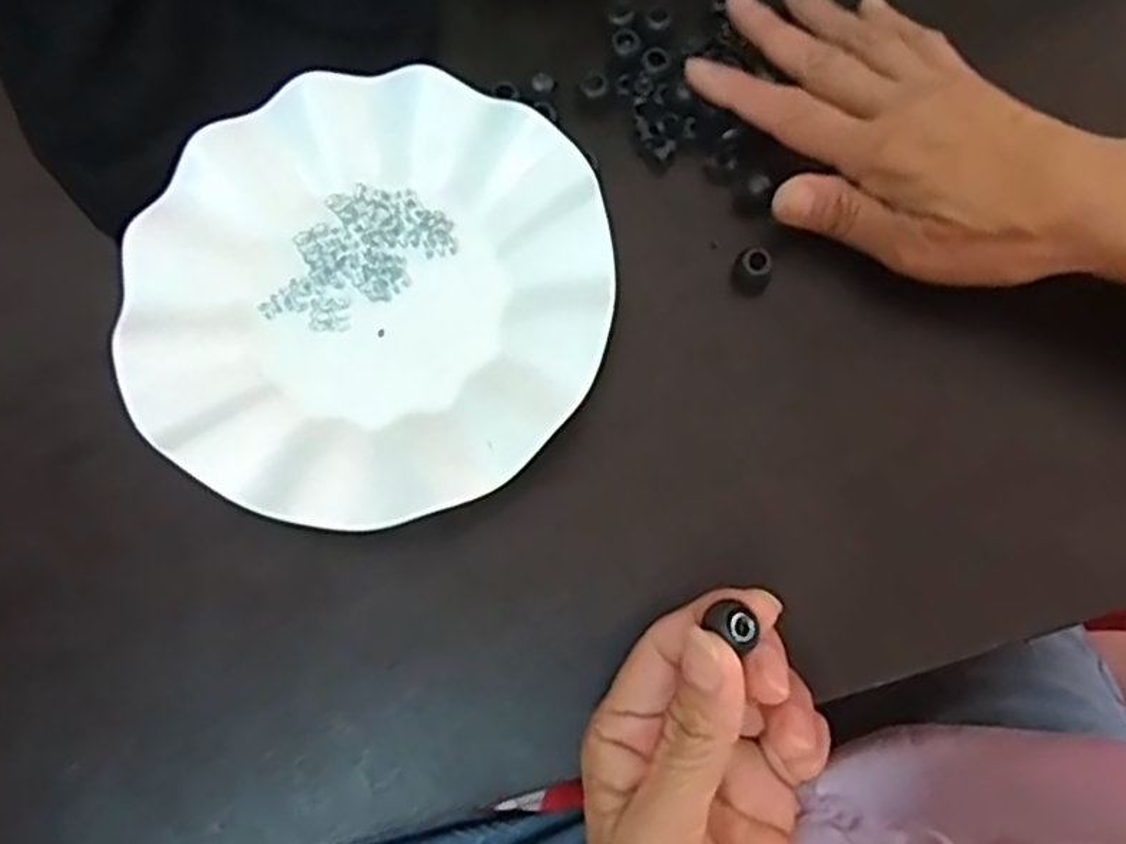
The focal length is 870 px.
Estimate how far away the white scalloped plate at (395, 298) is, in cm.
34.2
